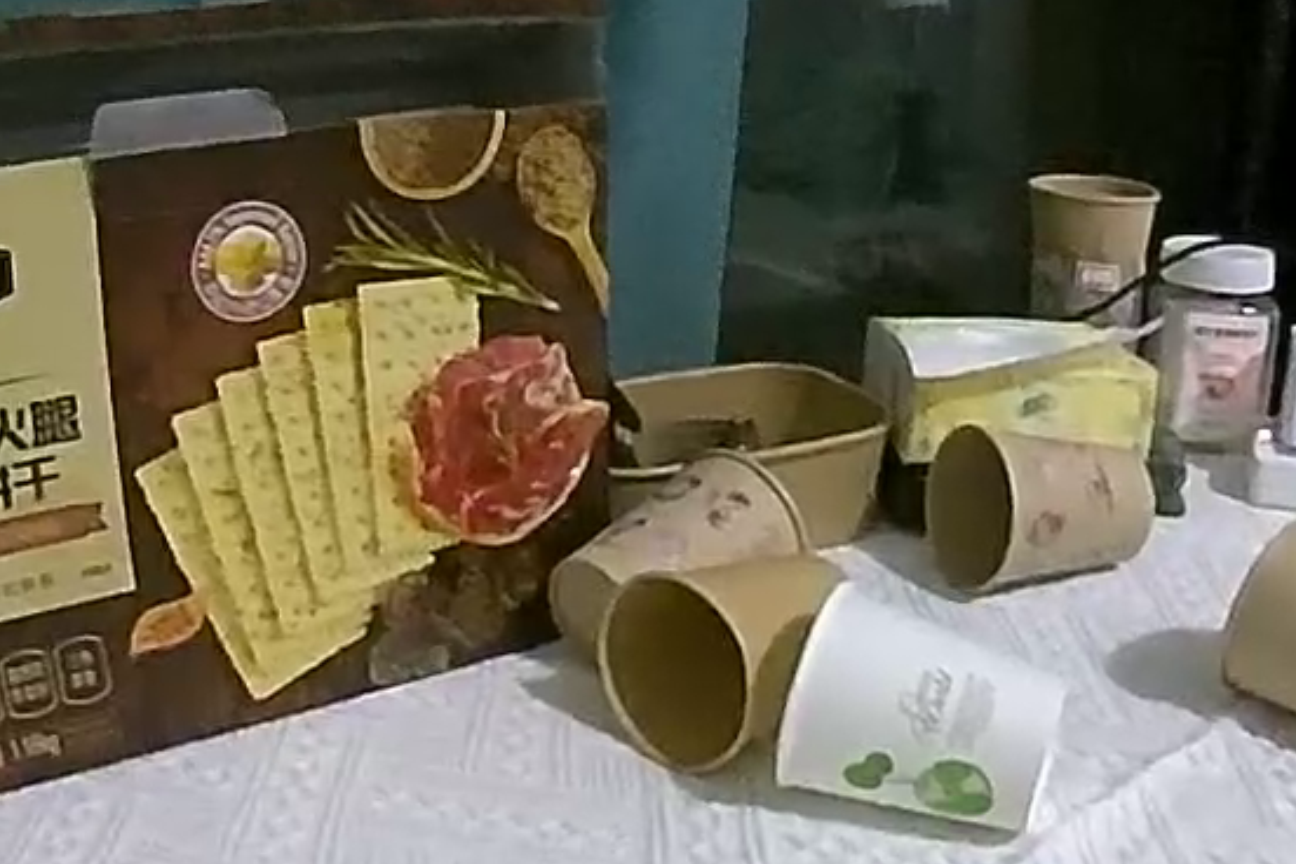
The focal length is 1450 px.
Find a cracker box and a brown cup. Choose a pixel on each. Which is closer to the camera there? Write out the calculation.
Cracker box: at (142, 388), depth: about 43.5 cm
Brown cup: at (705, 651), depth: about 51.0 cm
Comparison: 43.5 < 51.0
Closer: cracker box
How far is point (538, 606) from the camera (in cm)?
56.8
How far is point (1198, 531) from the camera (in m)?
0.704
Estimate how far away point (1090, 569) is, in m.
0.650
